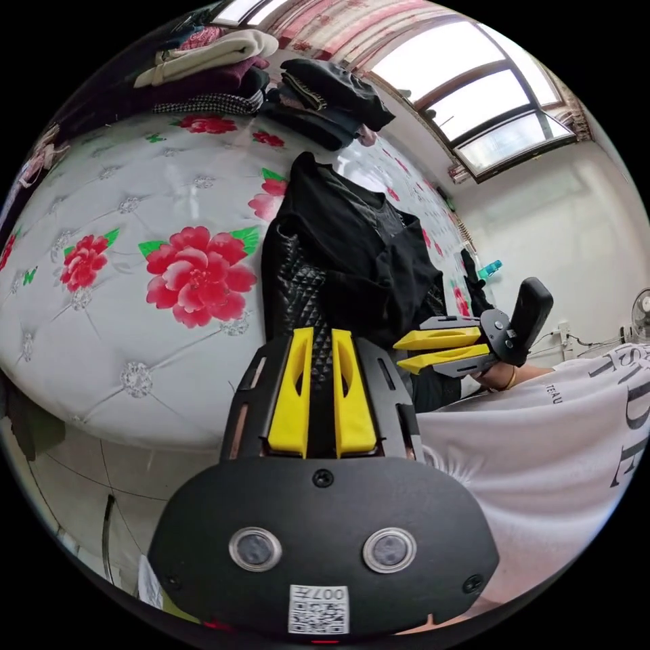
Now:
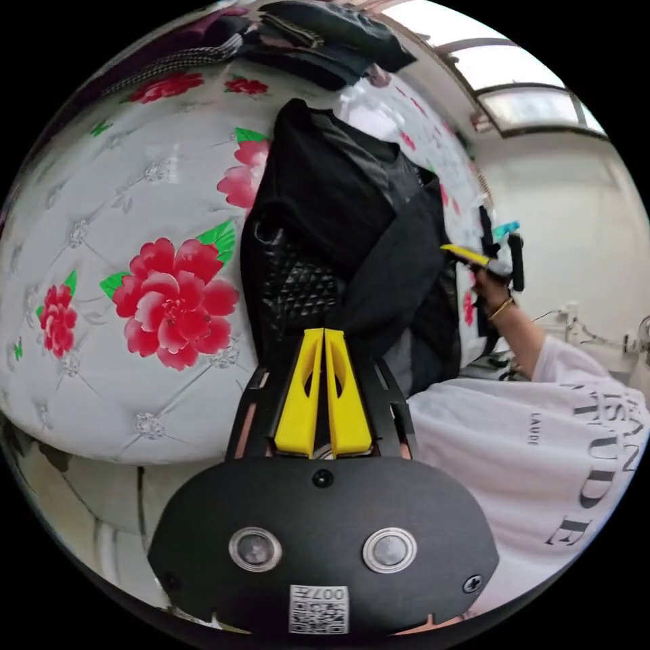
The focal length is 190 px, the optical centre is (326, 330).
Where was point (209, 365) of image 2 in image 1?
[219, 329]
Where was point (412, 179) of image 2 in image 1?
[396, 222]
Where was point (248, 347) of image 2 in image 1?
[258, 323]
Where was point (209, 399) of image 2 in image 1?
[211, 363]
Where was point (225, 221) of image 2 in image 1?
[252, 226]
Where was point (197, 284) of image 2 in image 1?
[223, 263]
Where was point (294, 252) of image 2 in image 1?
[303, 255]
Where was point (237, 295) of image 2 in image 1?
[255, 279]
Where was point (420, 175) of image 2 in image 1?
[403, 219]
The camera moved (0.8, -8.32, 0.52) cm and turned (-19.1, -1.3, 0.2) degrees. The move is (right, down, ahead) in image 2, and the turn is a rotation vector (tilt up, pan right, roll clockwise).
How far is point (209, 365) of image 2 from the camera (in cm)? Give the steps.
Match in image 1: (219, 329)
Lens distortion: too large to triangulate
Depth by eye ≈ 14.8 cm
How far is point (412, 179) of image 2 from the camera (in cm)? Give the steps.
Match in image 1: (396, 222)
Lens distortion: too large to triangulate
Depth by eye ≈ 30.3 cm
